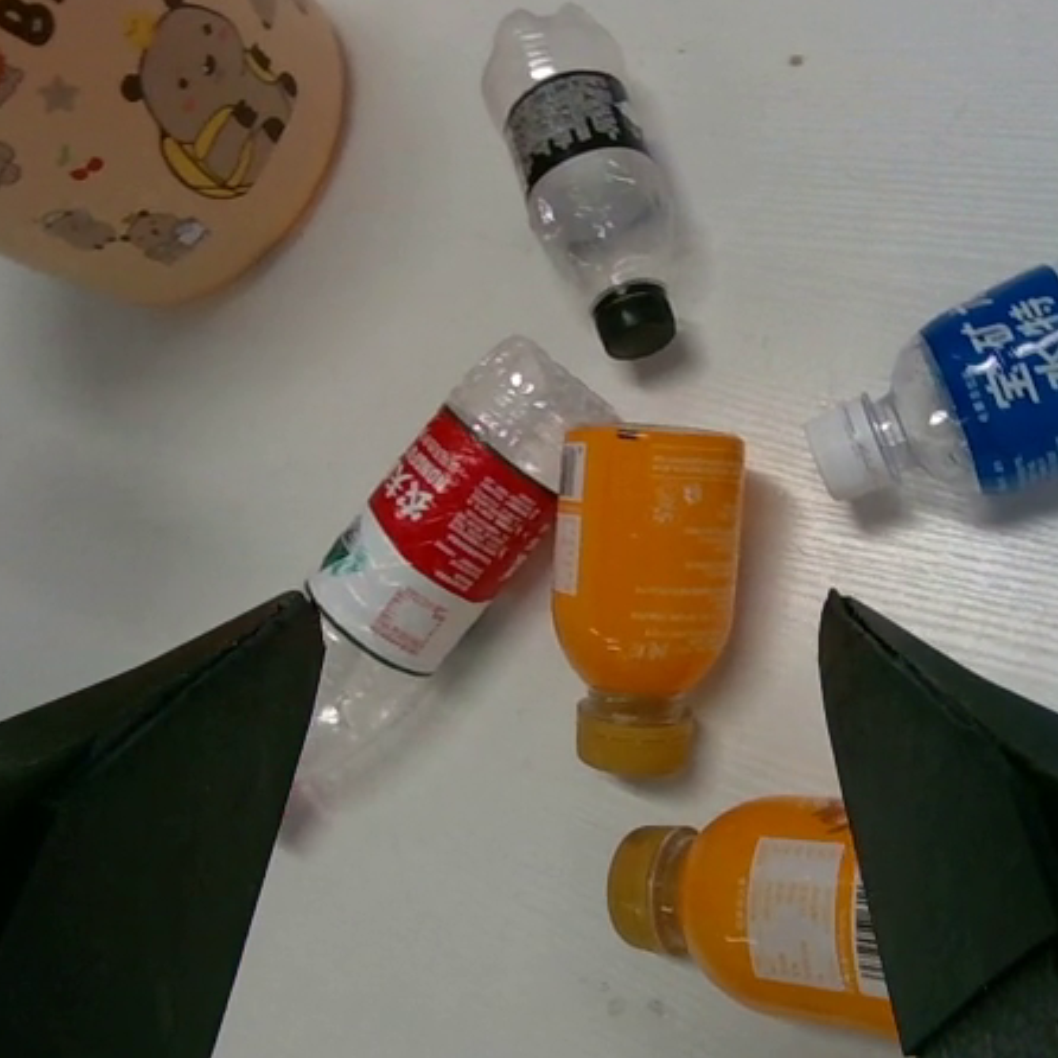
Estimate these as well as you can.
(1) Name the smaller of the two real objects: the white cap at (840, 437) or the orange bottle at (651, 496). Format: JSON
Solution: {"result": "white cap"}
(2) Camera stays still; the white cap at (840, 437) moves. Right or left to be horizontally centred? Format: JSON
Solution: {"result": "left"}
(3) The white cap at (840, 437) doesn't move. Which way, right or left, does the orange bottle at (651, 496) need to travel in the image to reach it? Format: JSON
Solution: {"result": "right"}
